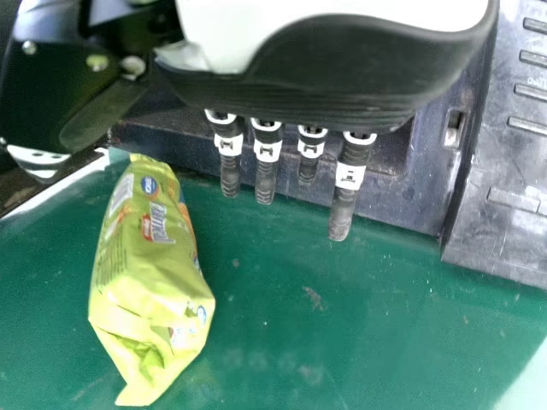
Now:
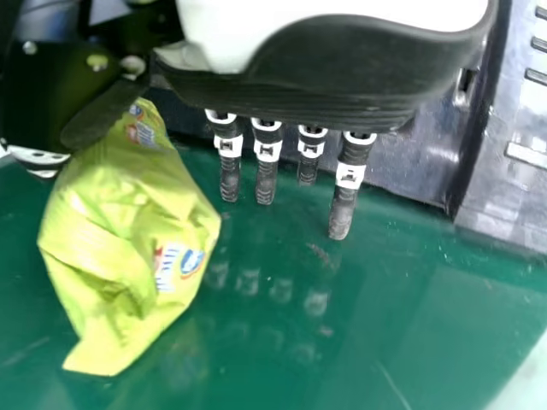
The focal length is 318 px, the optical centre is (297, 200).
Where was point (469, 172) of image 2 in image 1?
[455, 212]
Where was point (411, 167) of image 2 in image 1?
[406, 204]
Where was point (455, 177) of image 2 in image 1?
[445, 213]
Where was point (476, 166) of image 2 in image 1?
[460, 208]
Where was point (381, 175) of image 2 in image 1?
[379, 211]
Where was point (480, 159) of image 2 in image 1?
[464, 203]
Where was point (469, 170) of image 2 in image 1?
[455, 209]
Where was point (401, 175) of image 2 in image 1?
[395, 214]
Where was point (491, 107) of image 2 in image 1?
[473, 155]
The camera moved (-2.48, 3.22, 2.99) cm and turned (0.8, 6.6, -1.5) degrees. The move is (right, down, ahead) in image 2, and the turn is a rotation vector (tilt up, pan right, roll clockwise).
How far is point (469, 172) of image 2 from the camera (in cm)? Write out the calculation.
Match in image 1: (455, 212)
Lens distortion: too large to triangulate
Estimated depth ≈ 18.2 cm
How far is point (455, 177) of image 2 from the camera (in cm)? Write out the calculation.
Match in image 1: (445, 213)
Lens distortion: too large to triangulate
Estimated depth ≈ 19.6 cm
